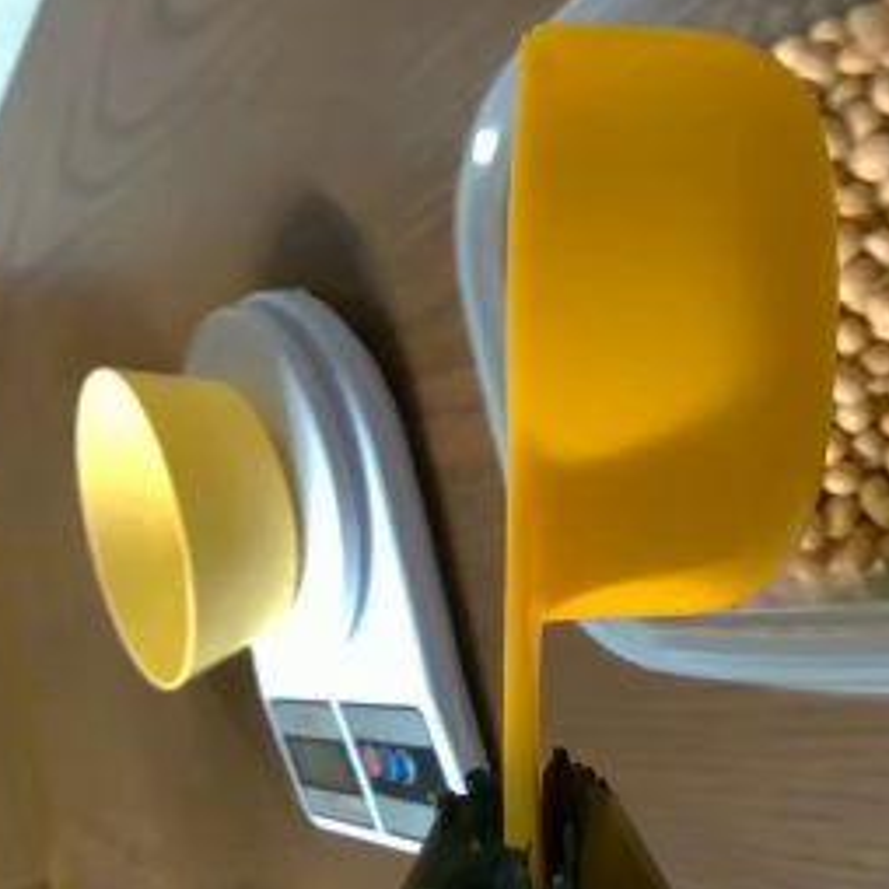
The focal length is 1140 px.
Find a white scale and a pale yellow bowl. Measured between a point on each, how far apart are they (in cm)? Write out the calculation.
White scale: pixel (362, 691), depth ≈ 42.5 cm
Pale yellow bowl: pixel (183, 484), depth ≈ 36.9 cm
Difference in the image plane ≈ 9.3 cm
Depth difference = 42.5 - 36.9 = 5.6 cm
Straight-line distance = √(difference in the image plane² + depth difference²) = √(9.3² + 5.6²) = 10.9 cm
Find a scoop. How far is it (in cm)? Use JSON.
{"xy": [673, 180], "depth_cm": 9.9}
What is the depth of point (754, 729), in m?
0.290
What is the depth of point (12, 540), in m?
1.021
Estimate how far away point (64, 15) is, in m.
0.640
